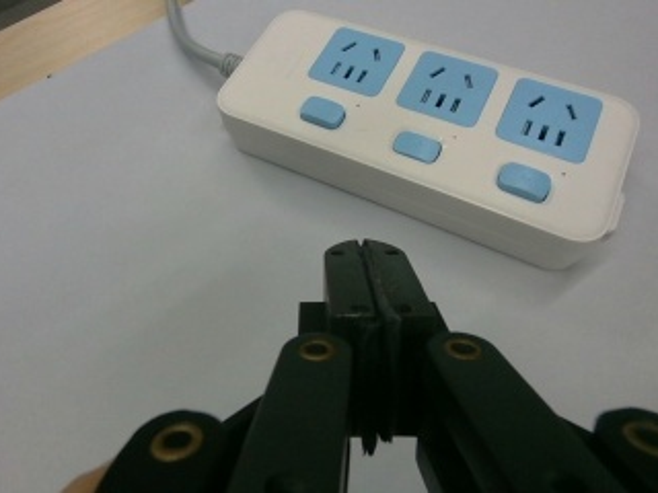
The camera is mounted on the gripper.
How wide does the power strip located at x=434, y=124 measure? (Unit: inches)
The width across the power strip located at x=434, y=124 works out to 2.9 inches.
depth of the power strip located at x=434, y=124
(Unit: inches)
In this image, the depth of the power strip located at x=434, y=124 is roughly 7.1 inches.
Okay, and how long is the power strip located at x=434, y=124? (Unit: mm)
At full length, the power strip located at x=434, y=124 measures close to 168 millimeters.
